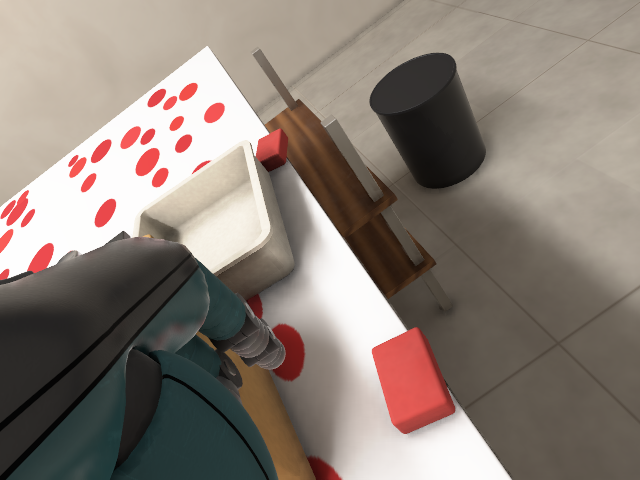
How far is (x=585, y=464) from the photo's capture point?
34.99 inches

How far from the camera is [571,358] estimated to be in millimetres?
1018

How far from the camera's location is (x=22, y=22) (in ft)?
7.025

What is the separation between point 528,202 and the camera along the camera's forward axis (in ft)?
4.380

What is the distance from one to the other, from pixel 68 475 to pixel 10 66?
2.669m

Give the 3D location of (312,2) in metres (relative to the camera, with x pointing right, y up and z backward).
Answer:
(-0.038, 1.201, -2.488)

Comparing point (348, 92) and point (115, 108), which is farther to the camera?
point (115, 108)

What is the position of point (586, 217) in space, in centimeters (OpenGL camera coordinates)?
(65.7, 5.5, -121.3)

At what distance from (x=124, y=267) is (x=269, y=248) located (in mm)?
310

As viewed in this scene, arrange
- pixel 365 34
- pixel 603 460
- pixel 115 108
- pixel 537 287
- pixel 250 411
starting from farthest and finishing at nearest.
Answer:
pixel 365 34, pixel 115 108, pixel 537 287, pixel 603 460, pixel 250 411

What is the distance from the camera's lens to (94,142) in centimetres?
105.7

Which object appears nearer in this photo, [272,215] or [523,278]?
[272,215]

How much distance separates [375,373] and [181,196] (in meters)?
0.335

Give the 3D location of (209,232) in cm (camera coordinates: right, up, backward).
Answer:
(-12.3, 0.8, -54.5)

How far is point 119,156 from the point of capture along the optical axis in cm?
90.4

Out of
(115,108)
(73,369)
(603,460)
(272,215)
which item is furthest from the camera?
(115,108)

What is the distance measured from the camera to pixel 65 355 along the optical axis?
0.069 m

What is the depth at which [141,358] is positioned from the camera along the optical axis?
0.088 metres

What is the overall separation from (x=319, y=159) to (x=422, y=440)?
0.984m

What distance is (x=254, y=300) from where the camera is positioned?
1.435ft

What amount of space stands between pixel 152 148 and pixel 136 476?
2.708ft

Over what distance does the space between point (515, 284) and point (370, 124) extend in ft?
3.392
